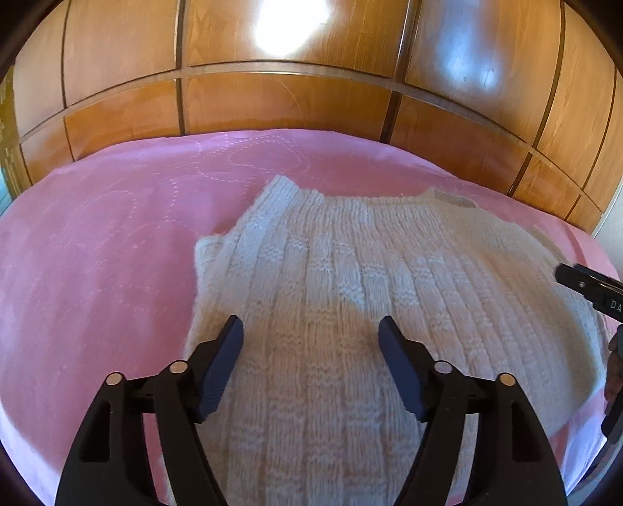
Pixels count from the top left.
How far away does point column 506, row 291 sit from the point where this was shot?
I'd estimate 18.6 cm.
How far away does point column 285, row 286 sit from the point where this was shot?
I'd estimate 16.7 cm.
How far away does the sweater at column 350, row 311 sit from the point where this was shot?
I'd estimate 15.9 cm.
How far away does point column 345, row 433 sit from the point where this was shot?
I'd estimate 10.6 cm.
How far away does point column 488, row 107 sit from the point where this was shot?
I'd estimate 30.5 cm.
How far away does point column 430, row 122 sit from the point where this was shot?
I'd estimate 35.4 cm.
